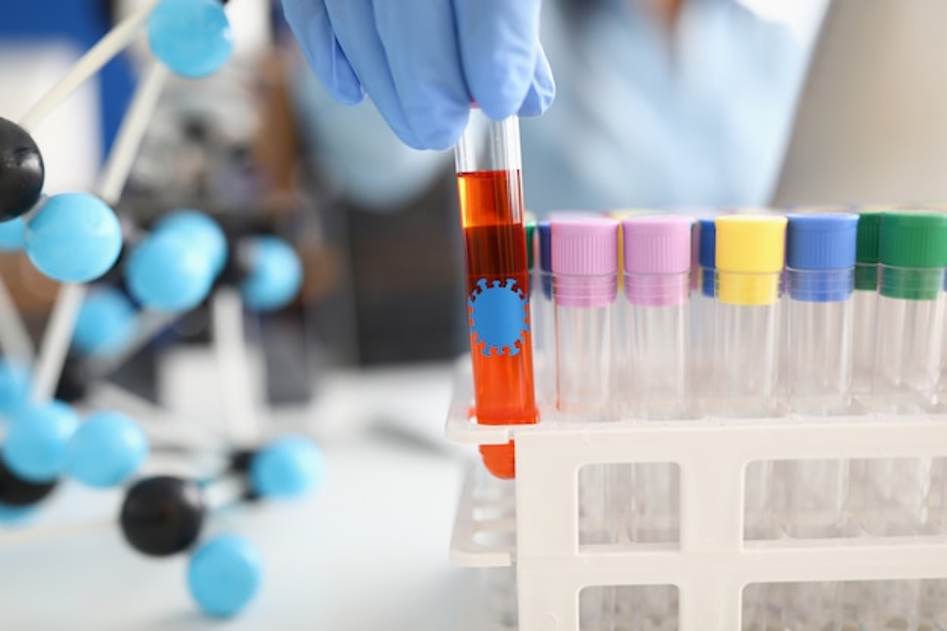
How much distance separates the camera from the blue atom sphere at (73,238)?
approx. 30.9cm

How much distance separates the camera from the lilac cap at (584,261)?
approx. 30.4cm

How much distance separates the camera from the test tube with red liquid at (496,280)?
approx. 30.0cm

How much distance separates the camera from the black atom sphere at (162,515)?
approx. 35.8cm

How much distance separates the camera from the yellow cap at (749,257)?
approx. 29.9cm

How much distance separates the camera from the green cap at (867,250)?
approx. 30.7cm

